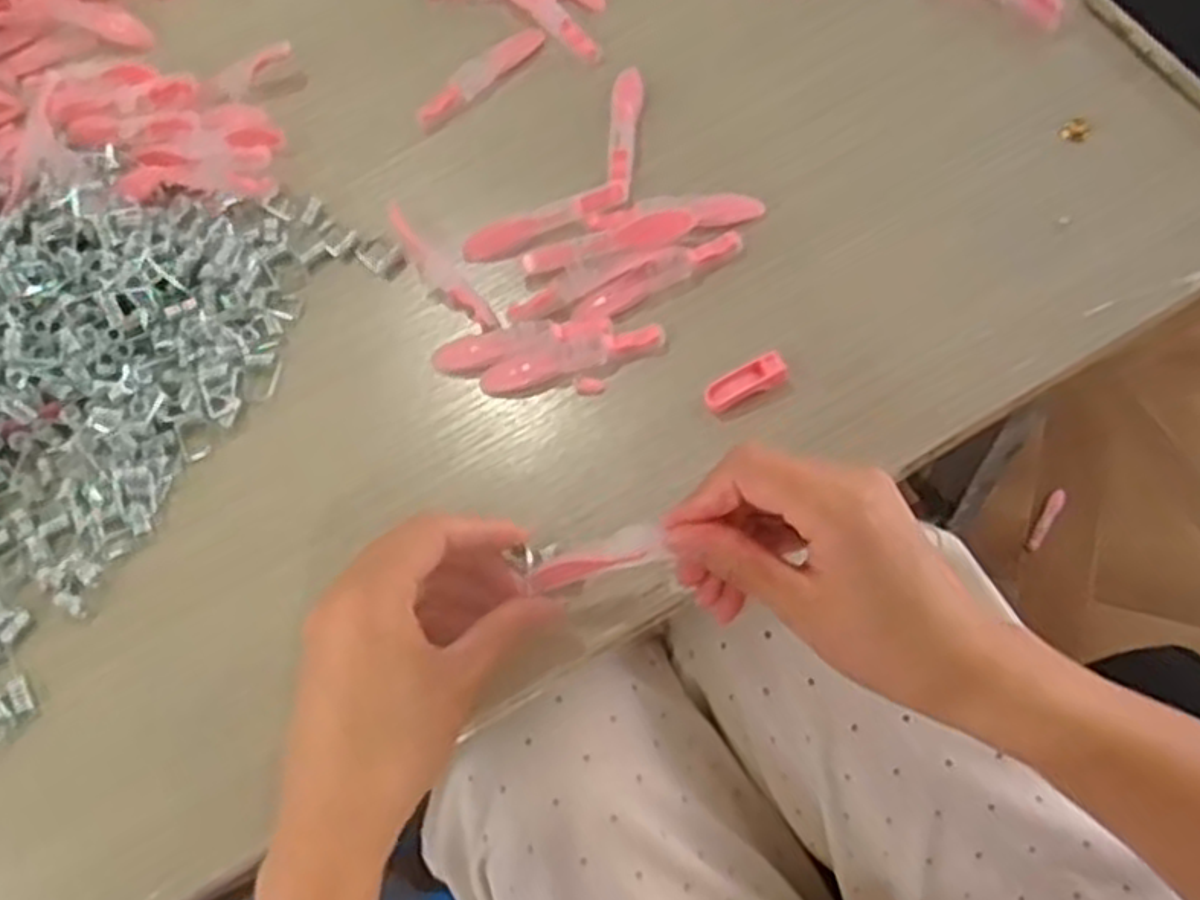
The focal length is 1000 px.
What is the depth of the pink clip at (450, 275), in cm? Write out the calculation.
Edges: (387, 212), (501, 326)
Physical size ≈ 7.3 cm
Apparent size = sqrt((501 - 387)^2 + (326 - 212)^2) = 161 px
Depth = focal length * physical size / apparent size = 1000 * 7.3 / 161 = 45.3 cm
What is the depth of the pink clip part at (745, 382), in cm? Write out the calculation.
Edges: (704, 404), (786, 362)
Physical size ≈ 3.7 cm
Apparent size = sqrt((786 - 704)^2 + (404 - 362)^2) = 92 px
Depth = focal length * physical size / apparent size = 1000 * 3.7 / 92 = 40.2 cm
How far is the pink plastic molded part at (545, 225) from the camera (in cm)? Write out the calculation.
Edges: (463, 254), (627, 192)
Physical size ≈ 8.0 cm
Apparent size = sqrt((627 - 463)^2 + (254 - 192)^2) = 175 px
Depth = focal length * physical size / apparent size = 1000 * 8.0 / 175 = 45.7 cm
